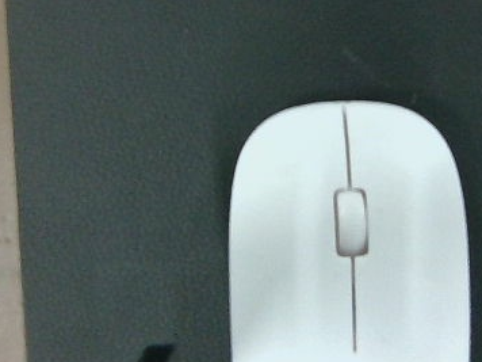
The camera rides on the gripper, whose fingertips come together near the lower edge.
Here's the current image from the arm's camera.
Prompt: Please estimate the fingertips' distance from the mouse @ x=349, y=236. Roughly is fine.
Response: About 36 millimeters.

